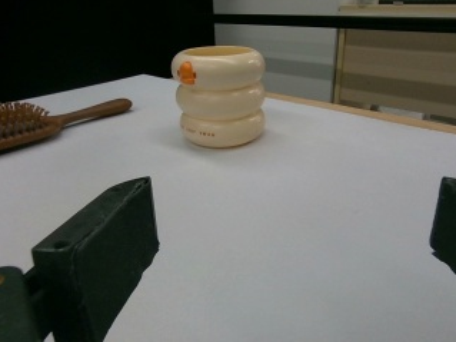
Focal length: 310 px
If you subtract the horizontal image position of the cream ribbed ceramic cup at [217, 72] from that of the hairbrush, measured from the left edge, is the result positive?
A. no
B. yes
-> A
After a left-right flip of the image, is the hairbrush to the left or right of the cream ribbed ceramic cup?
A. right
B. left
-> A
Starting a slow upward pan at the bottom of the picture, which would a viewer see before the other: the cream ribbed ceramic cup or the hairbrush?
A. the cream ribbed ceramic cup
B. the hairbrush
-> B
